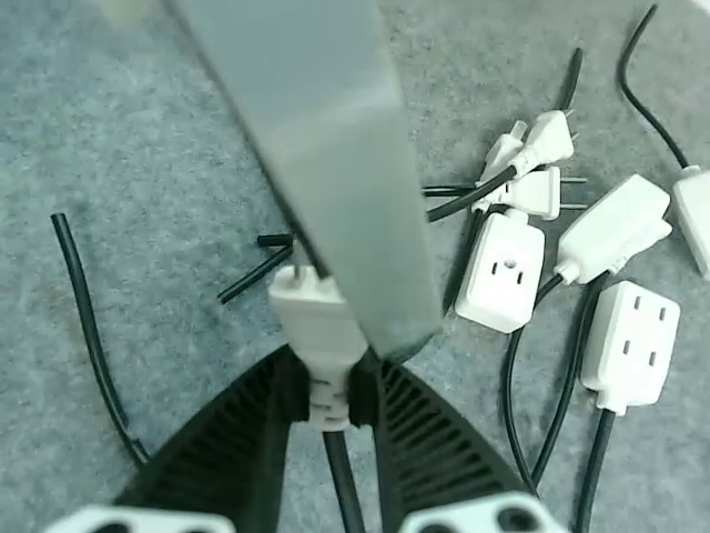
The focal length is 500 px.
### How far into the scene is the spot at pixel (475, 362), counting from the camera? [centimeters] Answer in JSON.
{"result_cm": 22.1}

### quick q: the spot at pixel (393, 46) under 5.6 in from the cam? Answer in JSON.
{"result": false}

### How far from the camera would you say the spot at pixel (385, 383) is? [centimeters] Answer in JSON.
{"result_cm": 11.2}

